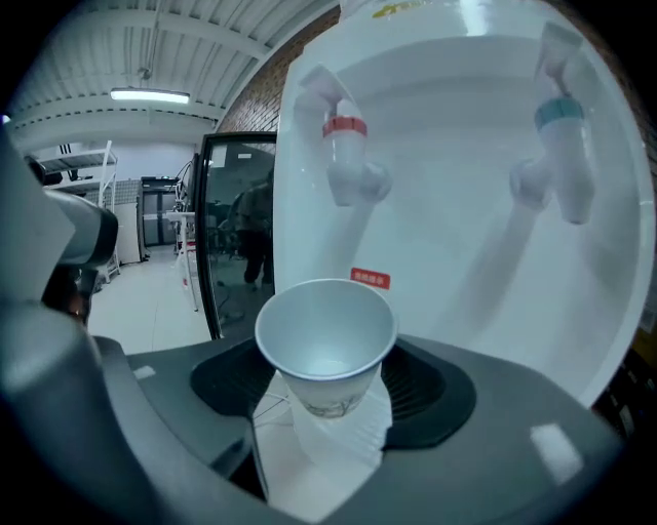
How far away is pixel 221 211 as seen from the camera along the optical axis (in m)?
0.542

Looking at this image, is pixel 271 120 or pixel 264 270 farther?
pixel 271 120

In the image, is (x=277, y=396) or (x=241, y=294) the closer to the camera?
(x=277, y=396)

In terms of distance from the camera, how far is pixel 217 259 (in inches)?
22.42

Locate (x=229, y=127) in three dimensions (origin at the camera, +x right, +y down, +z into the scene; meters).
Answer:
(-1.219, -1.597, 1.345)

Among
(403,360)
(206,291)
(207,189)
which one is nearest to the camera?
(403,360)

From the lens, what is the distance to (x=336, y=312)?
9.7 centimetres

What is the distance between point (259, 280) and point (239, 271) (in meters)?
0.093

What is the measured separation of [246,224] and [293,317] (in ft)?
1.989

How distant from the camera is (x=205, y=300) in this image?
57.3 cm

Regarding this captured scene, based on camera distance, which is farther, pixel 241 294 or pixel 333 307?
pixel 241 294

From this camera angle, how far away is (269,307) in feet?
0.266

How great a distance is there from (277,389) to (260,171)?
84.7 centimetres

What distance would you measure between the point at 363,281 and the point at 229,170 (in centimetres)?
70.4

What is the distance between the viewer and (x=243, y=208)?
0.566 meters

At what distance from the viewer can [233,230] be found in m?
0.569

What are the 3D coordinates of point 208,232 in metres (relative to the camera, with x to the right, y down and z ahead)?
(-0.498, -0.109, 0.541)

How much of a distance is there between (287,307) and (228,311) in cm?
71.4

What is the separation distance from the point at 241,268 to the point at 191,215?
0.699 metres

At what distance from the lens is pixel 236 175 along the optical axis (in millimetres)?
532

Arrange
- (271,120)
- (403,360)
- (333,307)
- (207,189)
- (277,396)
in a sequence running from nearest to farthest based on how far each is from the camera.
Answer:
(403,360)
(333,307)
(277,396)
(207,189)
(271,120)

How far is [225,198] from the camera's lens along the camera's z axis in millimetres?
537

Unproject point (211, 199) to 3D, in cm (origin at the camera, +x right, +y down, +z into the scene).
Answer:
(-48.0, -24.2, 52.1)
